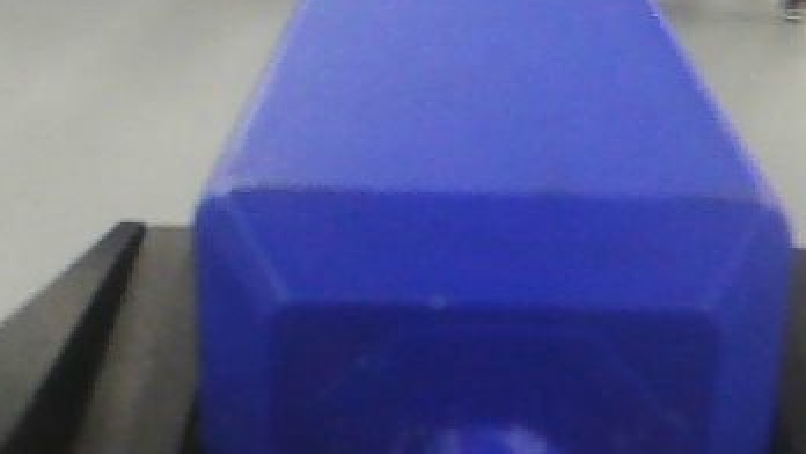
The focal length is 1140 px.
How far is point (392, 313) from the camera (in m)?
0.077
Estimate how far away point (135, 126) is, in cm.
205.2
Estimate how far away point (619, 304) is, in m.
0.078
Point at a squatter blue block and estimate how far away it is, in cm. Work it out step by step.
Location: (496, 246)
Edge pixels: (202, 310), (781, 324)
Span in the image = √((781 - 202)² + (324 - 310)²) = 579 px
Actual span ≈ 4.3 cm
Depth = focal length × actual span / span in the image = 1140 × 4.3 / 579 = 8.5 cm
